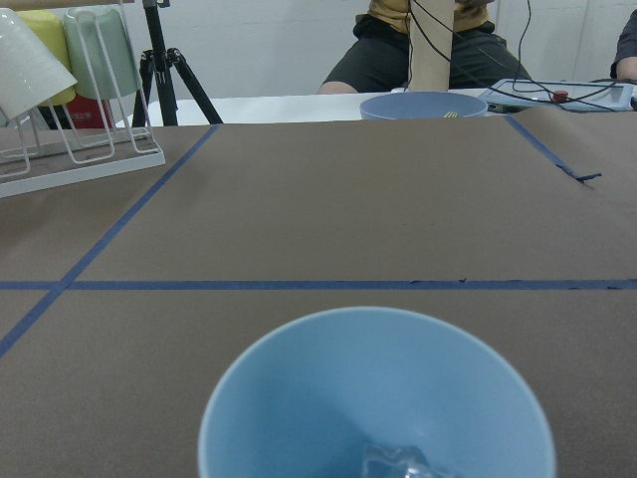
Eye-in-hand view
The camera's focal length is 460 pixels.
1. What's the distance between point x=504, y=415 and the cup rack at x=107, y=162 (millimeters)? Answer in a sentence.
Point x=504, y=415 and the cup rack at x=107, y=162 sit about 511 mm from each other.
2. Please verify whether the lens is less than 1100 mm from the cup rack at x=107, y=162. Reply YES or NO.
YES
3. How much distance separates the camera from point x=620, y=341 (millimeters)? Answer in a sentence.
In camera coordinates, point x=620, y=341 has a depth of 242 mm.
